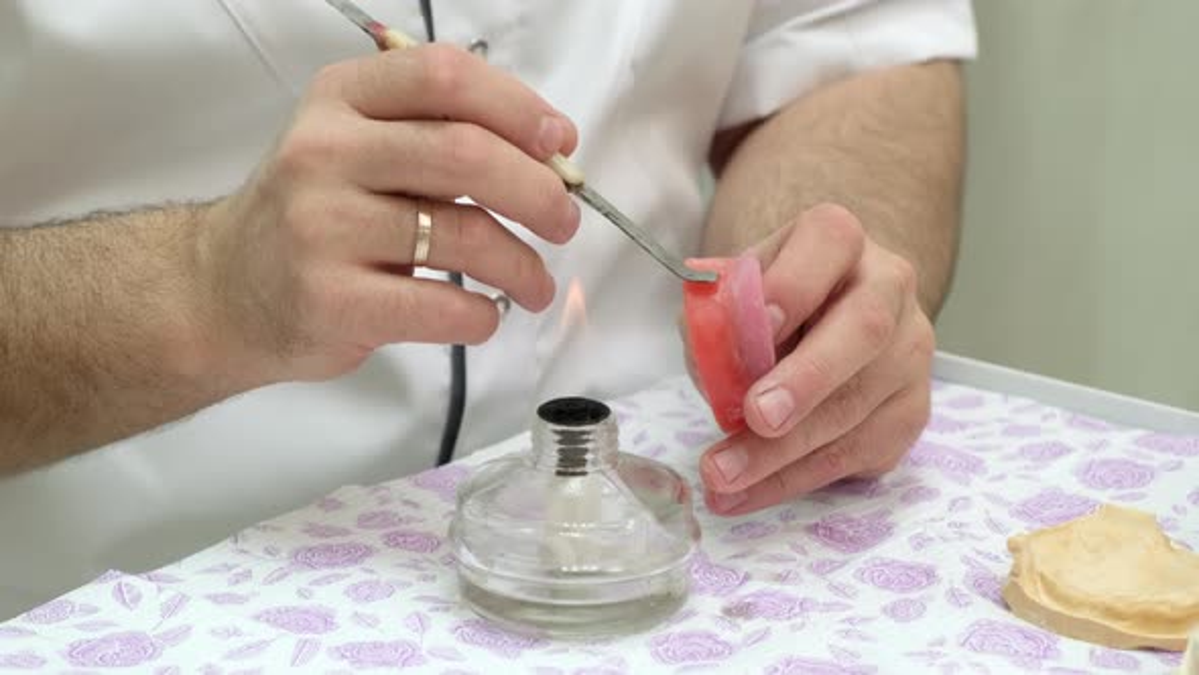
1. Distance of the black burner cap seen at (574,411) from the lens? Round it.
Maybe 27 in.
